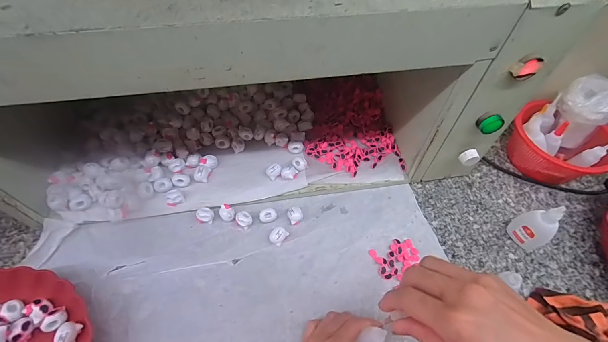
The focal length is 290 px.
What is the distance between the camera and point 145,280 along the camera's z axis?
1.281ft

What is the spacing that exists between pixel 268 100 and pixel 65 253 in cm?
38.1

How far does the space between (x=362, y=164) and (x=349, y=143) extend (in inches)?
2.04

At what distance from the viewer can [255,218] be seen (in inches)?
17.53

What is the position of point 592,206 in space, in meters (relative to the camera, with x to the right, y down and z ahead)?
(0.466, 0.057, 0.473)

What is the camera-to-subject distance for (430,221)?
0.452 metres

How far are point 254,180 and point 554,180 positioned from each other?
1.618 feet

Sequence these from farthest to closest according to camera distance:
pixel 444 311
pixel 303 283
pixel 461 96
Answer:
1. pixel 303 283
2. pixel 461 96
3. pixel 444 311

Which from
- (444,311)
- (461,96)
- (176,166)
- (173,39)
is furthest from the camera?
(176,166)

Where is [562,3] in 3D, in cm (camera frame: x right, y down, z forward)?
(23.3, -15.1, 26.4)

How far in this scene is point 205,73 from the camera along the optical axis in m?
0.262

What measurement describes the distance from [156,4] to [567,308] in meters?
0.551

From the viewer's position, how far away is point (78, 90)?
25.5 cm

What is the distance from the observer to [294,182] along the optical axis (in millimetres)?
455

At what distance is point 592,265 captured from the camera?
16.46 inches

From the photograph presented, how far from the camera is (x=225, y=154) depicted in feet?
1.616

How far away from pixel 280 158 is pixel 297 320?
23.8 centimetres

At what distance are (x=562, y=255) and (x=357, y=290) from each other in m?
0.309

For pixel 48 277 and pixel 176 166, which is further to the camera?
pixel 176 166

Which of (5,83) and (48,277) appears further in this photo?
(48,277)

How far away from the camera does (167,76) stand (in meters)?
0.258

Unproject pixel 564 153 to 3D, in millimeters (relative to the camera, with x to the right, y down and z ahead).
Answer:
(452, -30, 509)

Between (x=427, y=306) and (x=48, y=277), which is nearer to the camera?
(x=427, y=306)
